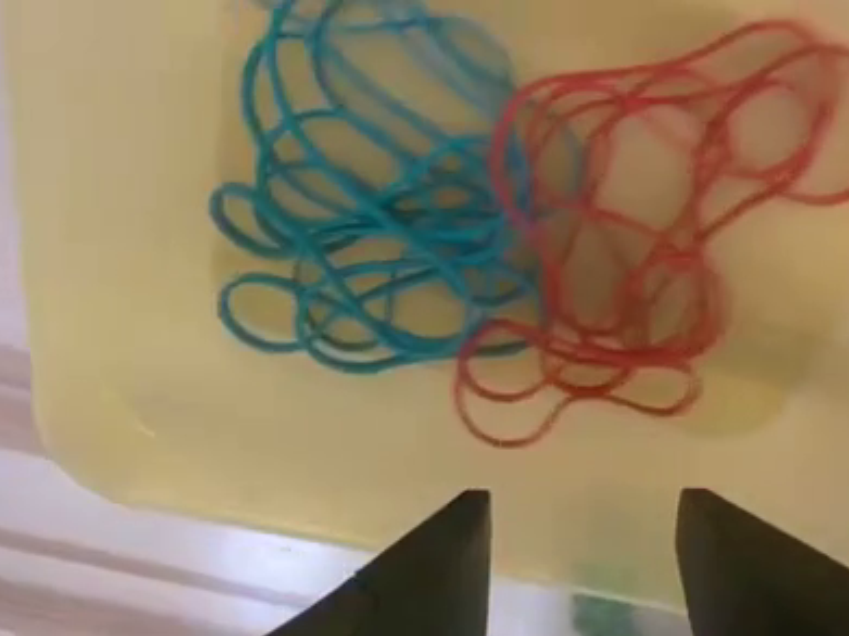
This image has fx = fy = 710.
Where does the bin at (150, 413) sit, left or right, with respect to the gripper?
left
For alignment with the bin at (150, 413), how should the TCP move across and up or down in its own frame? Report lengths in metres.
left: 0.123, then down: 0.025
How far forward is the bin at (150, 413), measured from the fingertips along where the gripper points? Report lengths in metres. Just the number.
0.103
